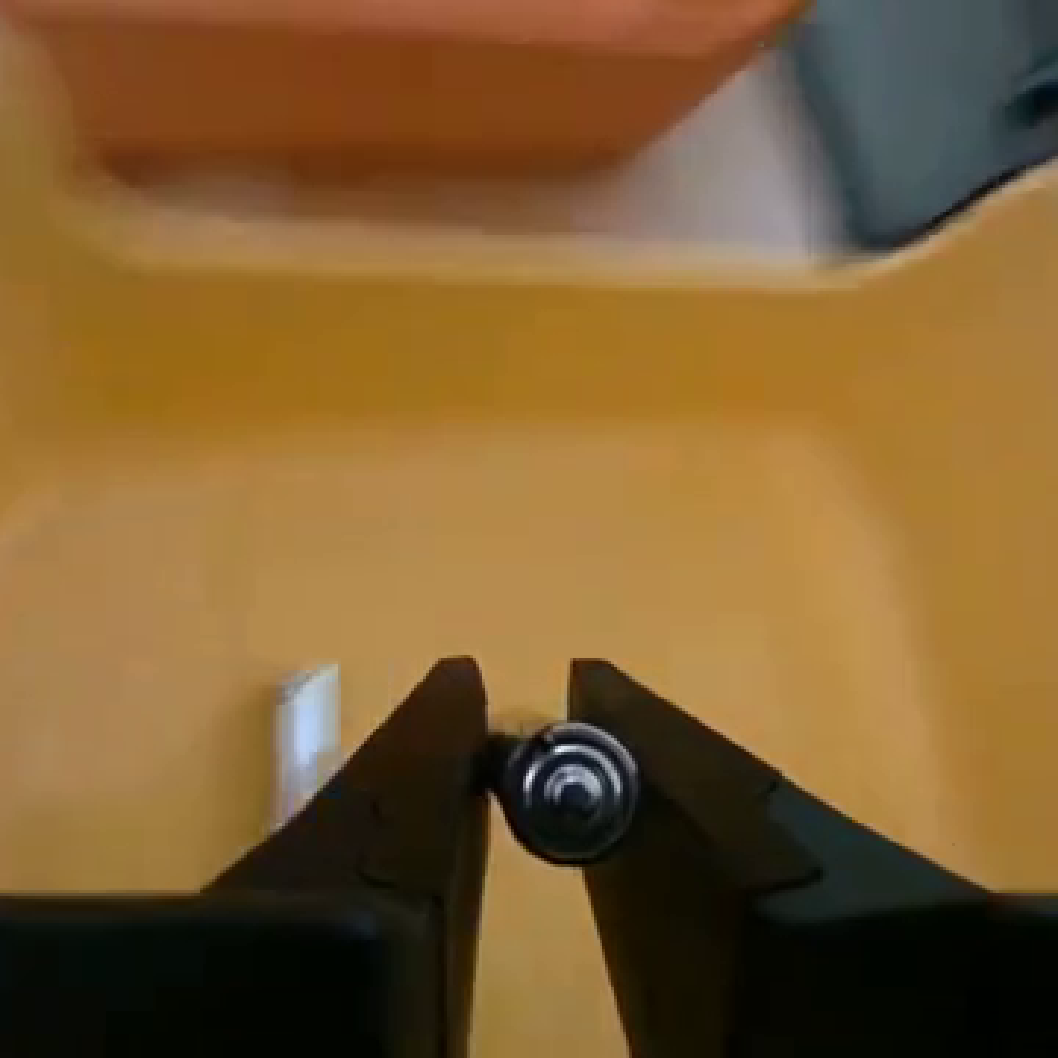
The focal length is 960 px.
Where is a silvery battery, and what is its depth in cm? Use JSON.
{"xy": [568, 792], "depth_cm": 7.8}
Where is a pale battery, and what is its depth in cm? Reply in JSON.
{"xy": [304, 733], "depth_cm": 15.8}
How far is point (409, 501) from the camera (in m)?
0.18
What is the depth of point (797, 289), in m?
0.15
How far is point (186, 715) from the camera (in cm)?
15.4
